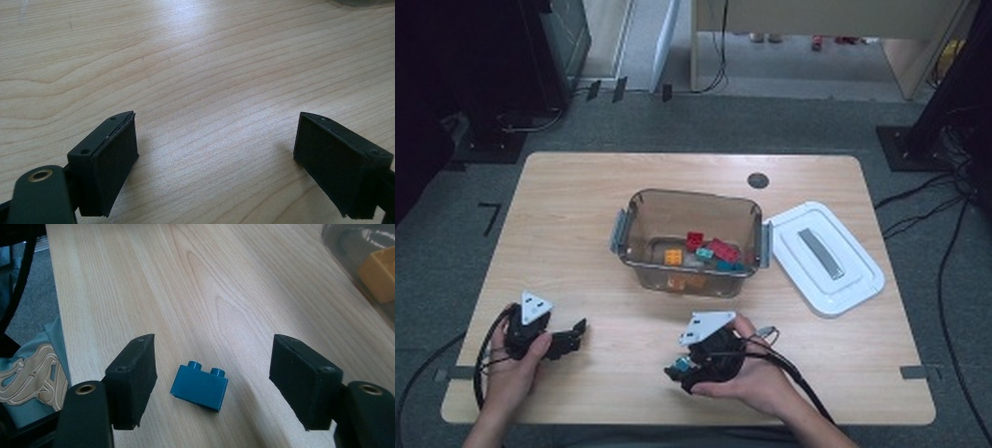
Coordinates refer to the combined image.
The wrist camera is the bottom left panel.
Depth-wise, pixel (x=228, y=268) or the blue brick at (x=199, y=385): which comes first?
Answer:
the blue brick at (x=199, y=385)
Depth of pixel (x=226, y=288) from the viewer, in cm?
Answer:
17.0 centimeters
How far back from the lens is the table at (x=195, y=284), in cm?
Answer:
17.4 centimeters
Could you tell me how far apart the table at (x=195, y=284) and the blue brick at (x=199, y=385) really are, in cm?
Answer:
9.1 centimeters
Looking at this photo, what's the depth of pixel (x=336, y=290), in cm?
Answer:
15.9 centimeters
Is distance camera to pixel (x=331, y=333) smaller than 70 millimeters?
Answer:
no
